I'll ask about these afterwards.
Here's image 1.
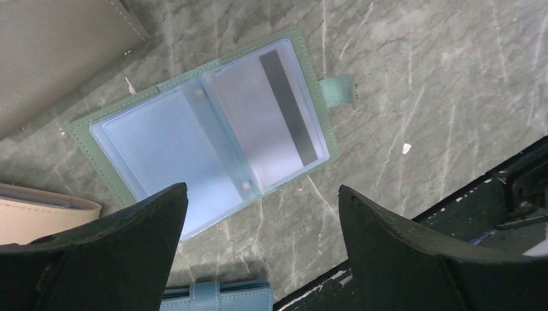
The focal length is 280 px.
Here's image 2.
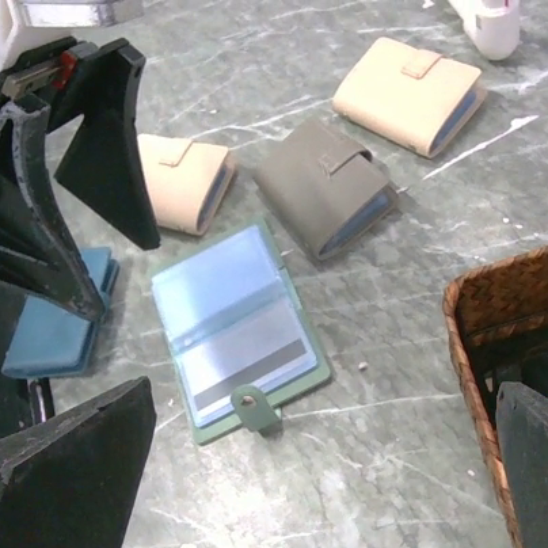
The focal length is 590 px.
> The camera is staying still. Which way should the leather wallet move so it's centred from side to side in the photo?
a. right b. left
b
